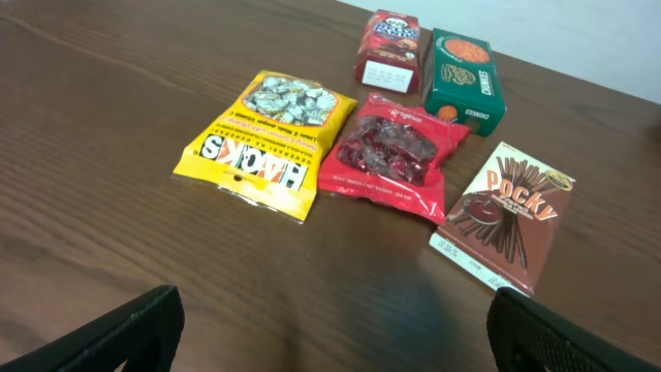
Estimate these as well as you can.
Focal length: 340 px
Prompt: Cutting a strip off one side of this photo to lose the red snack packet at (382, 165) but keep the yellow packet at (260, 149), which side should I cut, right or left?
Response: right

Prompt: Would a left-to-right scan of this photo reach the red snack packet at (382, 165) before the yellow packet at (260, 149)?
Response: no

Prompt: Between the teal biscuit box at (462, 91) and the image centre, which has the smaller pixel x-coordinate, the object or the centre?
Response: the centre

